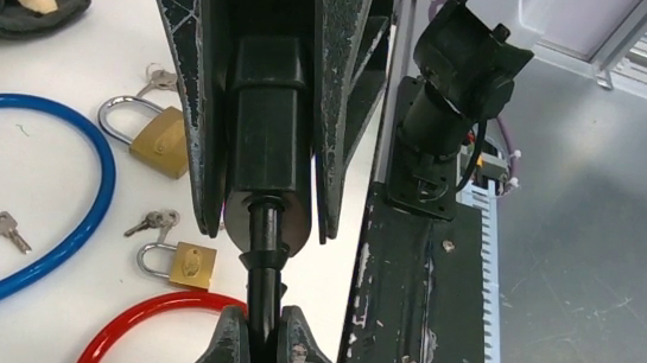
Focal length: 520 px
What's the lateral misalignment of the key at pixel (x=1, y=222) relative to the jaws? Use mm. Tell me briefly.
Looks like 200 mm to the left.
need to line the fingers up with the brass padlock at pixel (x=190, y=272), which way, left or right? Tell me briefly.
From what I can see, left.
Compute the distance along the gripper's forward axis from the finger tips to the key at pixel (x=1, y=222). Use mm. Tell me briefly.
Approximately 180 mm.
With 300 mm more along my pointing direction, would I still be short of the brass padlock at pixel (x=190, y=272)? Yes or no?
No
